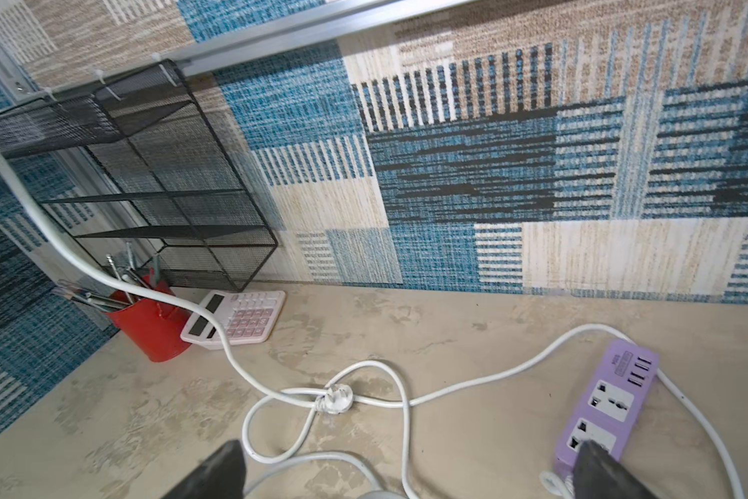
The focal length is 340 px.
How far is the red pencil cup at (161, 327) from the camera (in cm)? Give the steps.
Real span ≈ 11.0 cm
Endpoints: (135, 301), (184, 350)
Apparent span = √((184 − 135)² + (350 − 301)²) = 69 px
Distance = focal length × real span ÷ apparent span = 340 × 11.0 ÷ 69 = 54.2 cm
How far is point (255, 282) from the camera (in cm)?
73.0
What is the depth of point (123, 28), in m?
0.489
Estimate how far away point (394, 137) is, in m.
0.475
